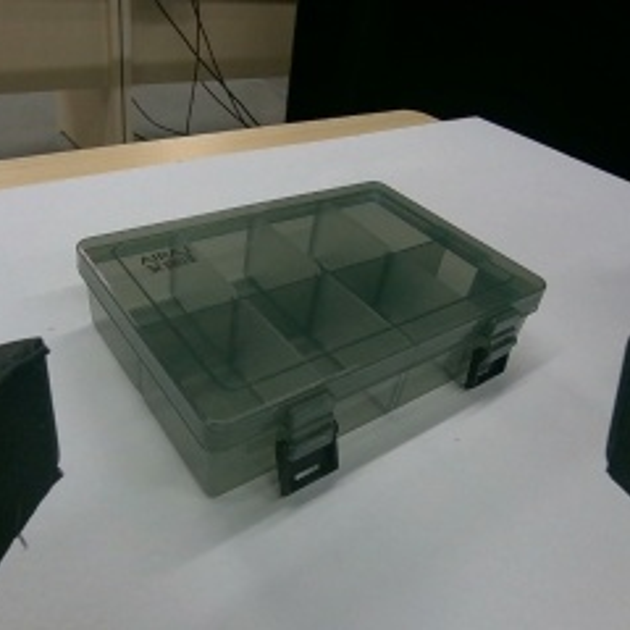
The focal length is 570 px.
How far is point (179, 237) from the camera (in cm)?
29.9
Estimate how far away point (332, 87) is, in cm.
143.5
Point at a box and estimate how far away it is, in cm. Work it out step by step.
Pixel: (308, 316)
Opposite edges: (130, 375), (542, 293)
Size in pixels = √((542 − 130)² + (375 − 293)²) = 420 px
Physical size ≈ 20.5 cm
Distance from the camera = focal length × physical size ÷ size in pixels = 570 × 20.5 ÷ 420 = 27.8 cm
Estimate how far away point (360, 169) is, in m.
0.520
